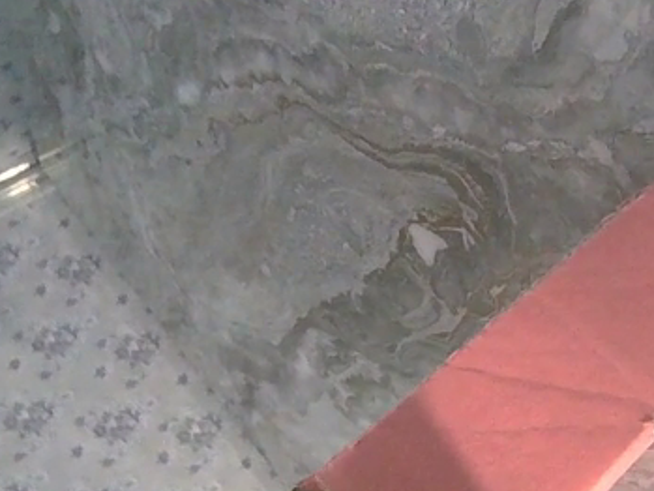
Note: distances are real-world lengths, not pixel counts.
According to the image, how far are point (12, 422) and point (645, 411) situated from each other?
2.551 ft

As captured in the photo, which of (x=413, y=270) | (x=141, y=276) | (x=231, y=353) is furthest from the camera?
(x=141, y=276)

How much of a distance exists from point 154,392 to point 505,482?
753mm

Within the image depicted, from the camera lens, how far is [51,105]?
665 mm

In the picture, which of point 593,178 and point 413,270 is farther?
point 413,270

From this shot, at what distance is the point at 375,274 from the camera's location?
34.3 cm

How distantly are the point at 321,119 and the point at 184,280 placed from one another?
0.347 m

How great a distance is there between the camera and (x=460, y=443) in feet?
0.338

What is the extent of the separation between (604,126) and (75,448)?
28.04 inches

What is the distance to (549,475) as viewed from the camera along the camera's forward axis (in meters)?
0.101

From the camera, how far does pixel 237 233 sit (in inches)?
18.14

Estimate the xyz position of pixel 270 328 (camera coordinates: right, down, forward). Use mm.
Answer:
(-38, 58, 512)

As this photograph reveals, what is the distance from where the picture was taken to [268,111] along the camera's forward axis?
0.343 meters

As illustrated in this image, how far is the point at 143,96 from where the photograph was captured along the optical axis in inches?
18.25

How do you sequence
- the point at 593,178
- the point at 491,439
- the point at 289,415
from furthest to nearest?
the point at 289,415 → the point at 593,178 → the point at 491,439

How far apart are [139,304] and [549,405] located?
0.785 m

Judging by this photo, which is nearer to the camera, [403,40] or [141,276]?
[403,40]

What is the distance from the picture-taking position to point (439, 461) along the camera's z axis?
10.1 centimetres

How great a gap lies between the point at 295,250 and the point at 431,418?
0.991 ft

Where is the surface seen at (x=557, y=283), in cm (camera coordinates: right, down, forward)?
(3.9, 0.6, 12.0)

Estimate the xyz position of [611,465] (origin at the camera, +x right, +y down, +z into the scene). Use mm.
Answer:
(42, 32, 102)

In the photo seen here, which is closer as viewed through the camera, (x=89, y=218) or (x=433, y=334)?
(x=433, y=334)

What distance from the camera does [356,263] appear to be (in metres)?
0.352
